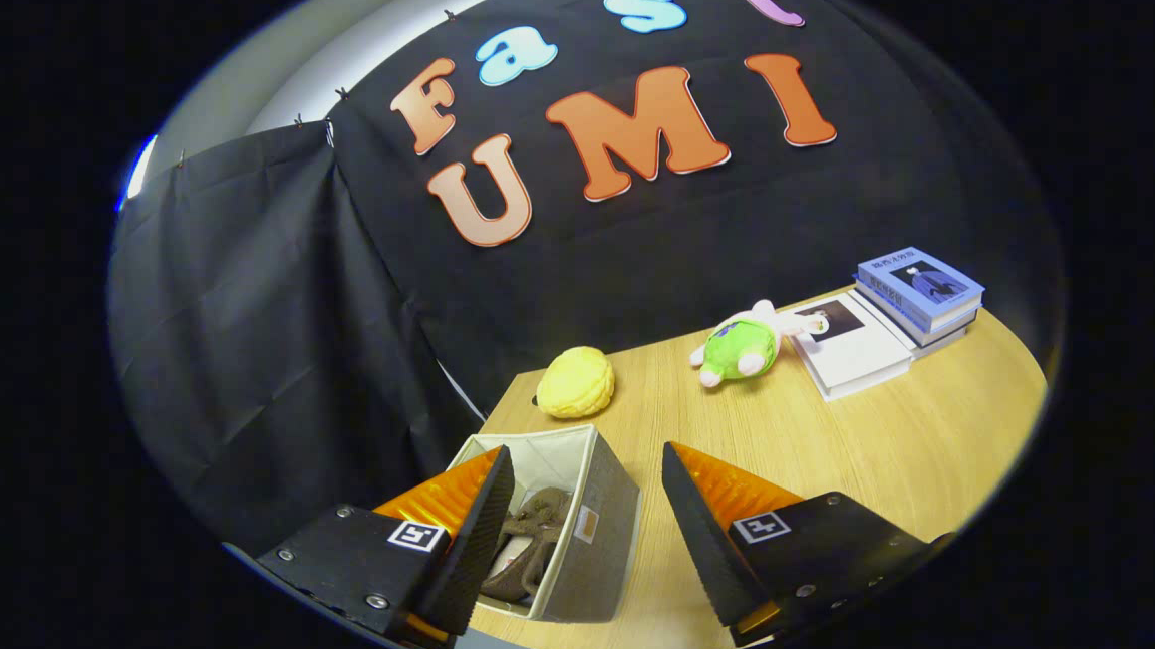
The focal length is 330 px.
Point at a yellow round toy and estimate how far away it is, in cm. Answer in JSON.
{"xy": [575, 381], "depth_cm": 57.5}
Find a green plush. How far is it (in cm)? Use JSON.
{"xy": [741, 346], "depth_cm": 44.8}
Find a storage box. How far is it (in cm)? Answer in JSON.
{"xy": [575, 532], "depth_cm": 20.9}
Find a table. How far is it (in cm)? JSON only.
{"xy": [836, 441], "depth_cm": 29.3}
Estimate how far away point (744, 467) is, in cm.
34.2
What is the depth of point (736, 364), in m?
0.457
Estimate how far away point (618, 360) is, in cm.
72.1
